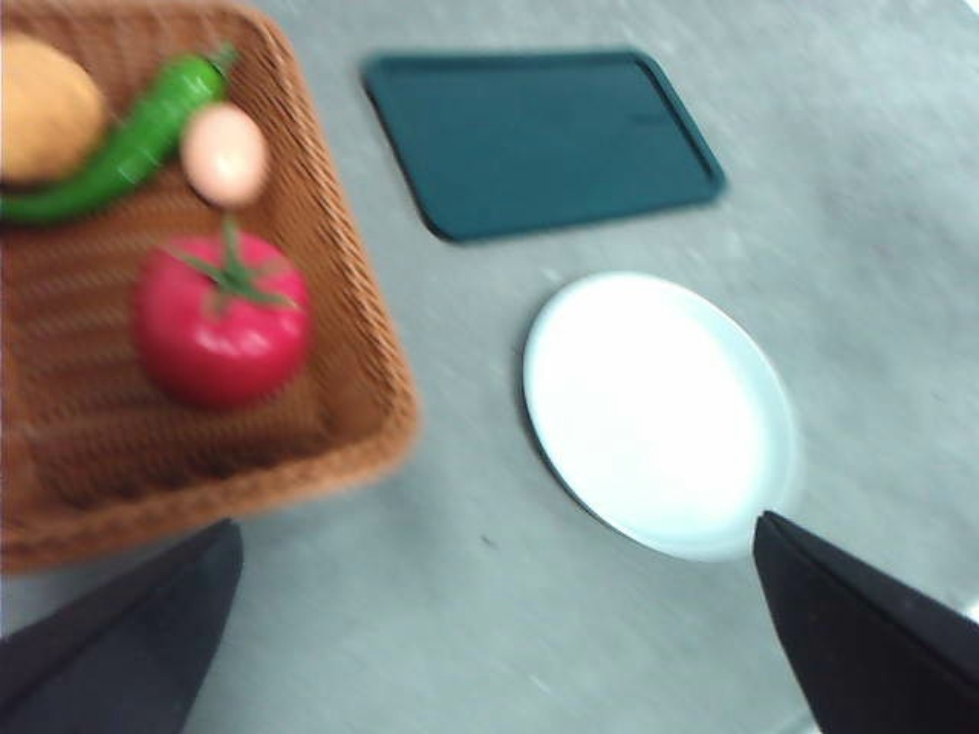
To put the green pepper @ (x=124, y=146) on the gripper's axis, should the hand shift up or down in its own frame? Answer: up
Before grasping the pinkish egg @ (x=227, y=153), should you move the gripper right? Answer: No.
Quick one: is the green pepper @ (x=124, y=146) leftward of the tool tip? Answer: Yes.
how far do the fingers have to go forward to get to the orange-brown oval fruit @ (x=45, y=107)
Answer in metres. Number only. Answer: 0.245
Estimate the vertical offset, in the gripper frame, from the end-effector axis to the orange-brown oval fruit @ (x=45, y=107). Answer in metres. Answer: 0.071 up
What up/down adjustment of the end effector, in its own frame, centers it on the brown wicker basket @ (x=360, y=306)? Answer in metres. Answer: 0.022 down
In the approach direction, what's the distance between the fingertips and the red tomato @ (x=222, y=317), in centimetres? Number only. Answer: 18.6
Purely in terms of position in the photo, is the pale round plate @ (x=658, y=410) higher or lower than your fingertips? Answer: Higher.
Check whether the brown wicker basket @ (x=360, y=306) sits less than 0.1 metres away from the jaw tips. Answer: No.
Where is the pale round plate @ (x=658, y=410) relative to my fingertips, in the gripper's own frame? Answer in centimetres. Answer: 10.1 right, 11.3 down, 30.7 forward
